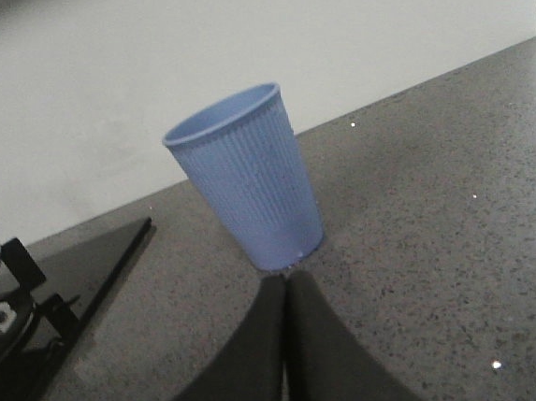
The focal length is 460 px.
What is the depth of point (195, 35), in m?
0.52
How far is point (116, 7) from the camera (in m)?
0.52
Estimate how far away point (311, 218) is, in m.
0.30
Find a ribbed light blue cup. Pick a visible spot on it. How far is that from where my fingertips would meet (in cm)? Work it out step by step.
Where the fingertips would meet: pixel (292, 307), depth ~ 11.7 cm
Ribbed light blue cup: pixel (235, 148), depth ~ 26.1 cm
Forward = object depth - fingertip depth = 26.1 - 11.7 = 14.4 cm
Right of the fingertips ~ -3.2 cm
Down from the fingertips ~ -5.2 cm
Straight-line distance = sqrt(forward**2 + right**2 + down**2) = sqrt(14.4**2 + (-3.2)**2 + (-5.2)**2) = 15.6 cm
